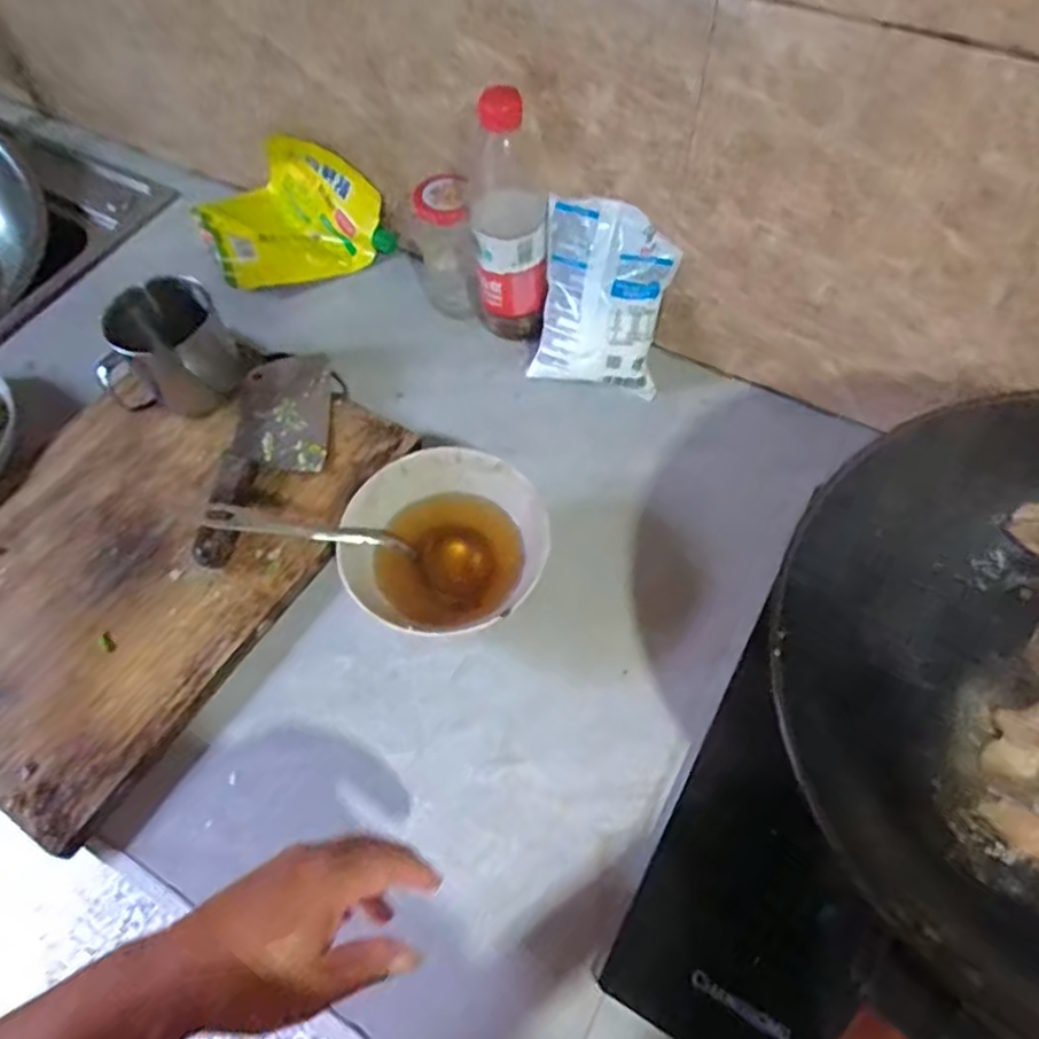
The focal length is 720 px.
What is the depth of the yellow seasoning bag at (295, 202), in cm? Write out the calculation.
Endpoints: (217, 262), (376, 188)
Actual span ≈ 17.9 cm
Span in the image = √((376 − 217)² + (262 − 188)²) = 175 px
Depth = focal length × actual span / span in the image = 720 × 17.9 / 175 = 73.6 cm
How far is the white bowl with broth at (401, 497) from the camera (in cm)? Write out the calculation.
Endpoints: (336, 547), (550, 546)
Actual span ≈ 16.3 cm
Span in the image = √((550 − 336)² + (547 − 546)²) = 214 px
Depth = focal length × actual span / span in the image = 720 × 16.3 / 214 = 54.8 cm
